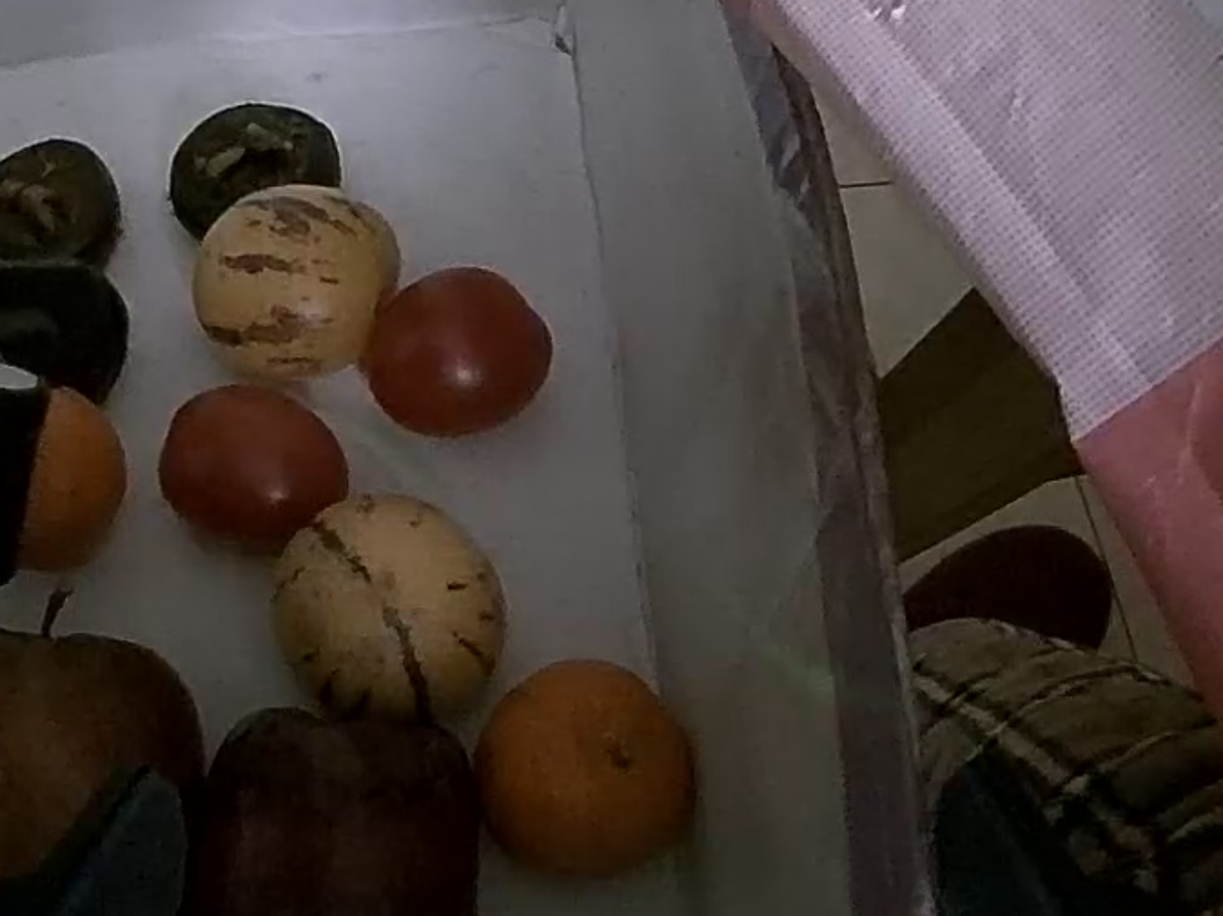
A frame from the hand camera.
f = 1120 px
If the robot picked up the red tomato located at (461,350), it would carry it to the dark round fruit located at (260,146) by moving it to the left in the frame.
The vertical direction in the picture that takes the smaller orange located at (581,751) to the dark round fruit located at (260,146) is up.
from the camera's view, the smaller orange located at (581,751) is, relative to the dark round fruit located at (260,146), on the right.
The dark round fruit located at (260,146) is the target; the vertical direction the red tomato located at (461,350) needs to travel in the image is up.
